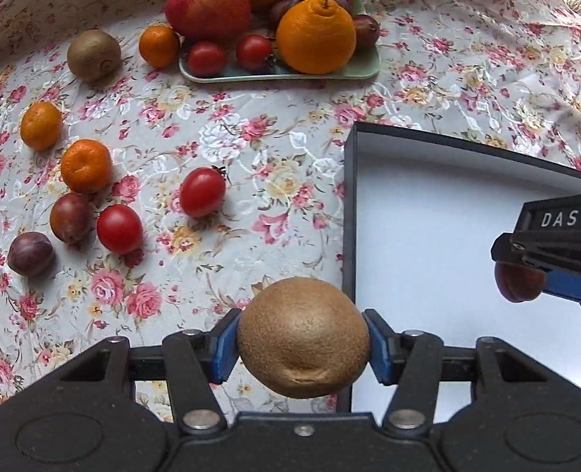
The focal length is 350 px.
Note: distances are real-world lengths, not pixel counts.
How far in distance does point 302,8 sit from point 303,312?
24.5cm

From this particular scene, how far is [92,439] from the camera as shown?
49 mm

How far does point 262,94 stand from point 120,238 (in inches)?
6.63

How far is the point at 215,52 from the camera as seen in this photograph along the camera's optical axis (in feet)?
0.866

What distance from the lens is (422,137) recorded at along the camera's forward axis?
9.51 inches

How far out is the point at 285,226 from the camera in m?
0.255

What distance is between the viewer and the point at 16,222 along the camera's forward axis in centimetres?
23.6

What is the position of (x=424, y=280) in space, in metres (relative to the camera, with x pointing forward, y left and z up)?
(0.252, -0.103, -0.034)

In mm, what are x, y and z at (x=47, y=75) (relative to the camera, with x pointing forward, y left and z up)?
(276, 263, 170)

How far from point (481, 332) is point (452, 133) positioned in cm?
18.0

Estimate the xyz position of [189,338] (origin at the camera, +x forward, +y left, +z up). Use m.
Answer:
(0.100, 0.031, -0.031)

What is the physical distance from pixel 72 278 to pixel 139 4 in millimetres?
305

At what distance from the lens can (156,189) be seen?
25.5 centimetres

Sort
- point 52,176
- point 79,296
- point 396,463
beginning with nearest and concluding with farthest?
1. point 396,463
2. point 79,296
3. point 52,176

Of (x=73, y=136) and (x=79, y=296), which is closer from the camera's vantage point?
(x=79, y=296)

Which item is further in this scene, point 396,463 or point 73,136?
point 73,136

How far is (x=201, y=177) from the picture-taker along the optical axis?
0.230 meters

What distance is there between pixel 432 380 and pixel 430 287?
0.194 meters

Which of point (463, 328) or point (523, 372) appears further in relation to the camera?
point (463, 328)

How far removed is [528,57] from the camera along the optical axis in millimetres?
334

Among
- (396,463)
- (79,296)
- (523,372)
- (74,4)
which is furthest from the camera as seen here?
(74,4)

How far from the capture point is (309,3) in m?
0.235

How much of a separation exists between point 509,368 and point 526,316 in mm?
230
